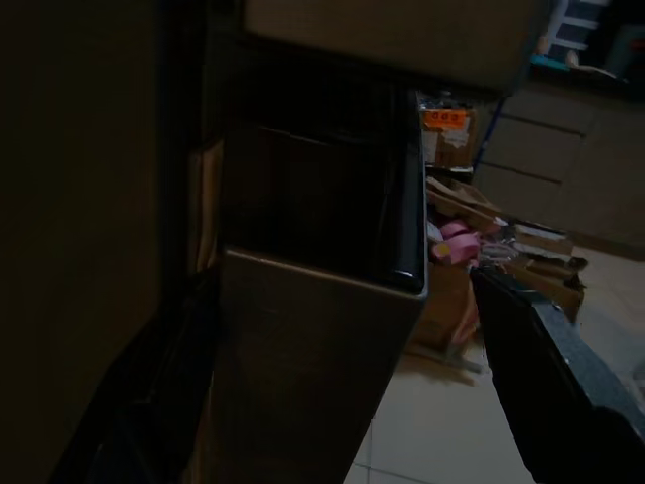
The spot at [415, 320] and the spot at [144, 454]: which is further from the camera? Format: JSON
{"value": "spot at [415, 320]"}
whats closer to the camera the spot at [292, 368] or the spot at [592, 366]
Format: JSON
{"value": "spot at [592, 366]"}
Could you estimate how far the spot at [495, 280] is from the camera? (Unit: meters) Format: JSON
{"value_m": 0.09}
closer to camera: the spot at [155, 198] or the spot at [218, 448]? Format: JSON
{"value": "spot at [155, 198]"}
